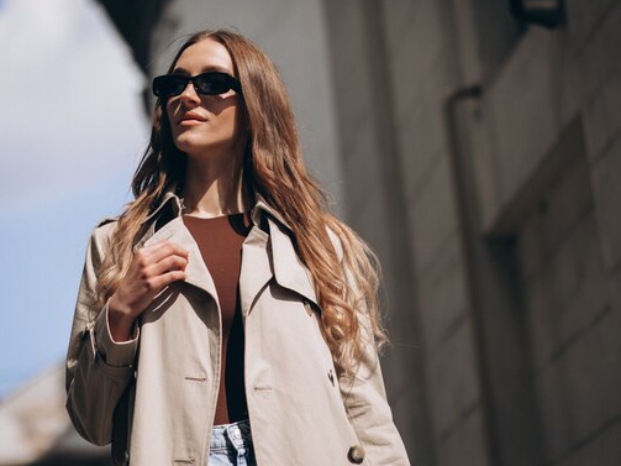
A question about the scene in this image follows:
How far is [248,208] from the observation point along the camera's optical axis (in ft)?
12.8

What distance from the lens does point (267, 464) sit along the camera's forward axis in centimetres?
329

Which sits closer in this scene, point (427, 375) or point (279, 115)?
point (279, 115)

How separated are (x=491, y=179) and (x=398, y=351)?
7.52ft

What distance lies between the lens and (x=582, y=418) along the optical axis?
7.37 metres

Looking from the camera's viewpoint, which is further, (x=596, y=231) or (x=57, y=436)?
(x=57, y=436)

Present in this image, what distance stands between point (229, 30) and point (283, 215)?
2.61 feet

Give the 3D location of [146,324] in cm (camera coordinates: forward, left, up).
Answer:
(347, 45, -25)

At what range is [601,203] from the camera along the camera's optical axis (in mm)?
6218

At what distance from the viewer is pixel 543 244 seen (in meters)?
8.20

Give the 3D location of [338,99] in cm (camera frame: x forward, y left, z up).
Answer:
(1276, -28, 133)

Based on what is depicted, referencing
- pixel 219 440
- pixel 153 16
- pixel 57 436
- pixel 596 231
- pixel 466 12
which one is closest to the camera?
pixel 219 440

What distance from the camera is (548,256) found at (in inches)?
318

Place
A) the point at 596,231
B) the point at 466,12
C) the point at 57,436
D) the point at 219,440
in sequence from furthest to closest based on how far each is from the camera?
the point at 57,436
the point at 466,12
the point at 596,231
the point at 219,440

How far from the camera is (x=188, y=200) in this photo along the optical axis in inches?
153

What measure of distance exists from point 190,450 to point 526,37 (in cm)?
506

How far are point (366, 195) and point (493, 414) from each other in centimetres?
365

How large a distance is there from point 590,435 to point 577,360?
1.53 feet

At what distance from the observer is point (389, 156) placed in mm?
11148

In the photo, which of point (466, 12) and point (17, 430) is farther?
point (17, 430)

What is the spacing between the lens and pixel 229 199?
3900 millimetres

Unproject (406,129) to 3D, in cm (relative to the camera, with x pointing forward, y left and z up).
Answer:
(1083, -81, 88)

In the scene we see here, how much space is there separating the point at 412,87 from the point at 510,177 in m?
2.54
